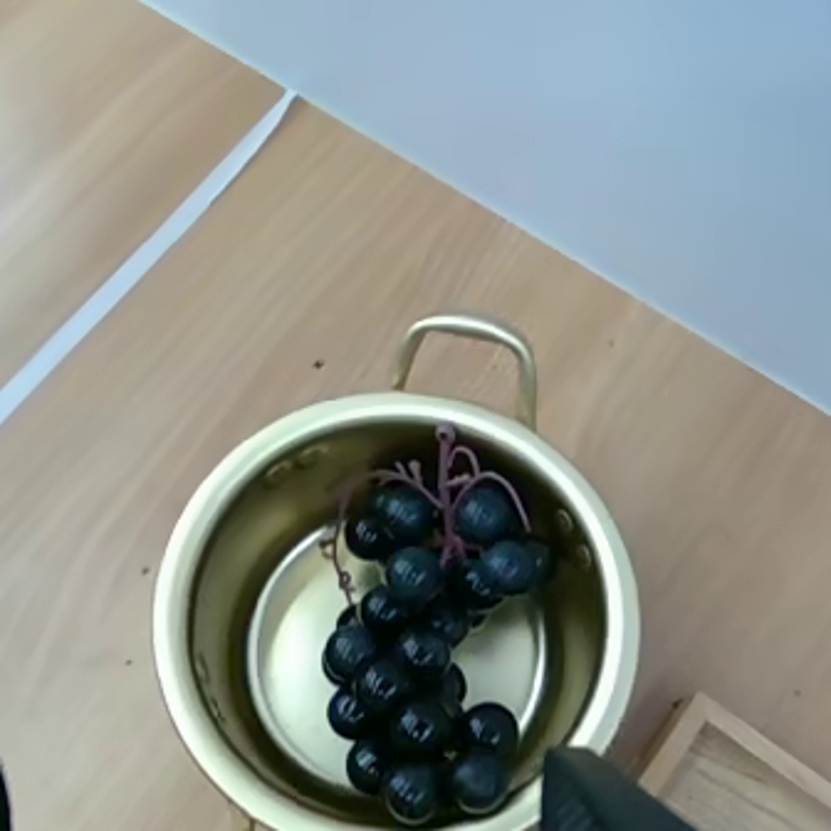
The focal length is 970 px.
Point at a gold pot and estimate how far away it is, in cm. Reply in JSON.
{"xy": [246, 582], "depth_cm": 38.4}
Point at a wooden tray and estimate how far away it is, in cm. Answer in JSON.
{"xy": [740, 790], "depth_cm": 36.6}
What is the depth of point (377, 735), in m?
0.34
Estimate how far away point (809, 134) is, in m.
0.32
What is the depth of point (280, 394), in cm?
43.6
